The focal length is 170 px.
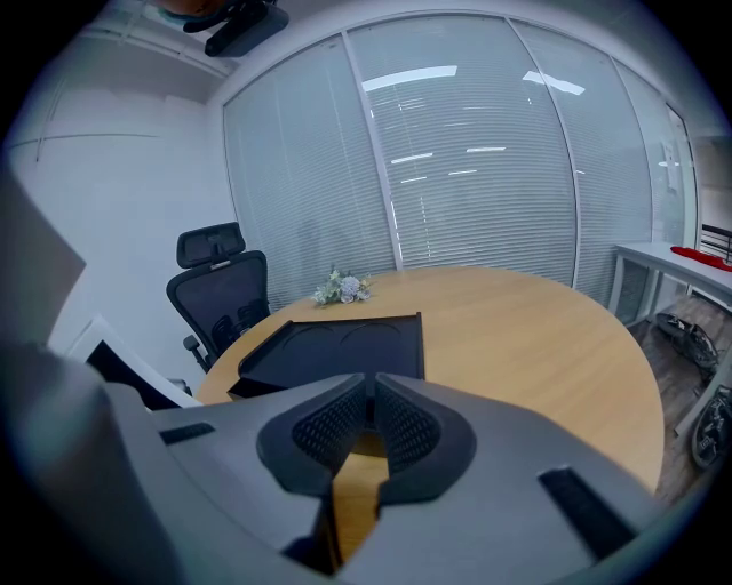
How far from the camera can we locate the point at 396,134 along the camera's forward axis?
659 mm

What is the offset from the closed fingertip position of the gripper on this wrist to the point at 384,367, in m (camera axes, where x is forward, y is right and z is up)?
(0.059, 0.023, -0.023)

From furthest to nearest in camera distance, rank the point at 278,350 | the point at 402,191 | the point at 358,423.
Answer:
the point at 402,191, the point at 278,350, the point at 358,423

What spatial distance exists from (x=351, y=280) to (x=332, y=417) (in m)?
0.470

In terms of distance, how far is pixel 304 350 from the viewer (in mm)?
220

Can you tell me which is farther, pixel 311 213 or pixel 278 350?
pixel 311 213

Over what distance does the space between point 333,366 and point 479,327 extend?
0.264 m

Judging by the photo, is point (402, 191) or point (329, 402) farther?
point (402, 191)

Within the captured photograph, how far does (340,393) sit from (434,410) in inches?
1.81

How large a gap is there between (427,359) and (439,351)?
2.8 centimetres

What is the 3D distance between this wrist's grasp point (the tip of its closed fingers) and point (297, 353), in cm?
14.3

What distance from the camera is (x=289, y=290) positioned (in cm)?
112.1

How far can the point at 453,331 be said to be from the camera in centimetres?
29.3

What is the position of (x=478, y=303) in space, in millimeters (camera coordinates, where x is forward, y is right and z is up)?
(368, 258, -27)

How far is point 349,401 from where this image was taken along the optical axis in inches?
3.39

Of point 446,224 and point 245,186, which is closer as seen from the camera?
point 446,224

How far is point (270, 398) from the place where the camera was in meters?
0.066

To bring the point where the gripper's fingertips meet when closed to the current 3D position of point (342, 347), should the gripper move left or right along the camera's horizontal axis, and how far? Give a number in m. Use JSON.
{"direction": "left", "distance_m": 0.027}

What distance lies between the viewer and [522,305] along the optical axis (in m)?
0.309

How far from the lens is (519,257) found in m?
0.718

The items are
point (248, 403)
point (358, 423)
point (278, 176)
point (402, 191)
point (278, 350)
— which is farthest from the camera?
point (278, 176)

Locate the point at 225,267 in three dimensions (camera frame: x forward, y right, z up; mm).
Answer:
(634, -631, 106)

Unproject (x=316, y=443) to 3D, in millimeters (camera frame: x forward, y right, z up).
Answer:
(62, -24, -69)

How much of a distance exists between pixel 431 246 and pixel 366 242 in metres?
0.335

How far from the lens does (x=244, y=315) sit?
0.782 m

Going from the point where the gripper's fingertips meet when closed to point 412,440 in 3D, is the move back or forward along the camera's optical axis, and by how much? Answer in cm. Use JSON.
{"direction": "back", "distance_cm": 3.9}

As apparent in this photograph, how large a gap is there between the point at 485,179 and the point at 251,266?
1.203 m
